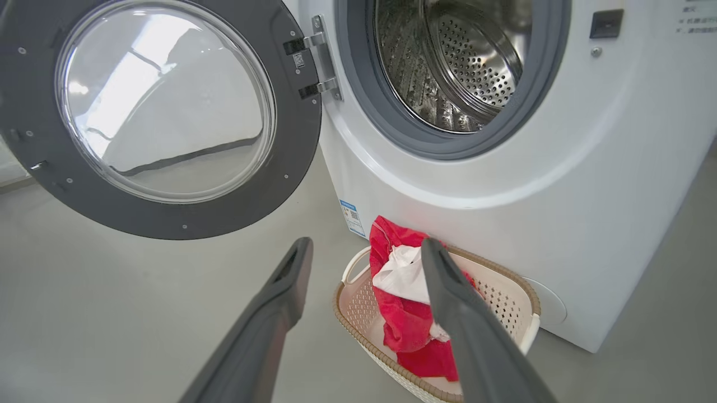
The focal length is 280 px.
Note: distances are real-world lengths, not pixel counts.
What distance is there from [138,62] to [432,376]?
0.671m

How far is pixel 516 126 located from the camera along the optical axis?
0.348m

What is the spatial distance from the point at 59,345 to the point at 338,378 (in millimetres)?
870

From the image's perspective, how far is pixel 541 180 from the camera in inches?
13.56

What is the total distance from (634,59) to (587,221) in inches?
6.94

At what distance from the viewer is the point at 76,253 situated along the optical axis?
3.686 feet

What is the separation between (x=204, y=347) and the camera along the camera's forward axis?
0.650 metres

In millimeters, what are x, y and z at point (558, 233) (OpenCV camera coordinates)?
(268, 14, 360)

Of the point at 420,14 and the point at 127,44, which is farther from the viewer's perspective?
the point at 420,14

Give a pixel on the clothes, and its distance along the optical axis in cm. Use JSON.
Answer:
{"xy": [404, 324], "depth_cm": 42.1}

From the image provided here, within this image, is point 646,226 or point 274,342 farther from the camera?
point 646,226

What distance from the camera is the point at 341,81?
0.526 metres

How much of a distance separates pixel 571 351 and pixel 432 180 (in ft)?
1.257

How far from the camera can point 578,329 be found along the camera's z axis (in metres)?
0.423

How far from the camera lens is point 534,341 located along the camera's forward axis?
0.489 meters

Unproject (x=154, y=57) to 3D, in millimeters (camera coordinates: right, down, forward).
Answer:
(-298, -243, 391)

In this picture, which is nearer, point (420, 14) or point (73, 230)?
point (420, 14)

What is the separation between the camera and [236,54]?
0.438 meters
